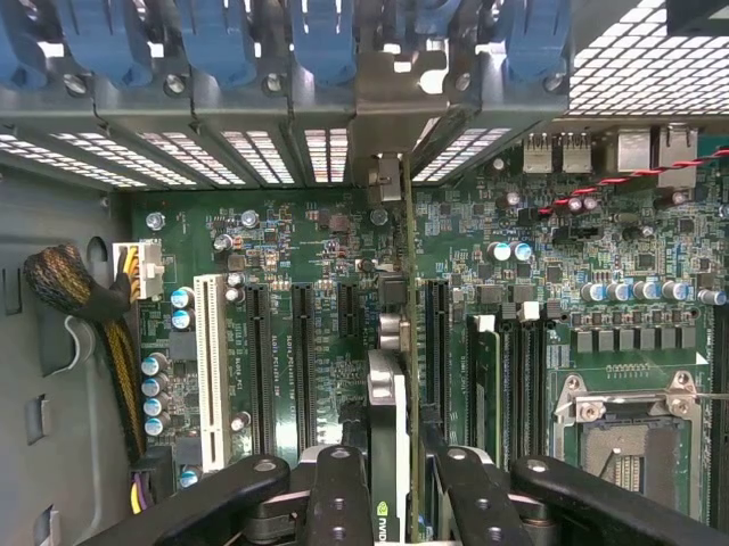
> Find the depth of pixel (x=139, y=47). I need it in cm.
8.3 centimeters
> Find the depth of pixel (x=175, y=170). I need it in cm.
15.5 centimeters
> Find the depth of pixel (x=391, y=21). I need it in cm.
9.0 centimeters
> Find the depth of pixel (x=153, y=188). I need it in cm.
19.2 centimeters
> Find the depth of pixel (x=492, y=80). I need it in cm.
9.7 centimeters
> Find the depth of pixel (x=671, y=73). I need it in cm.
13.2 centimeters
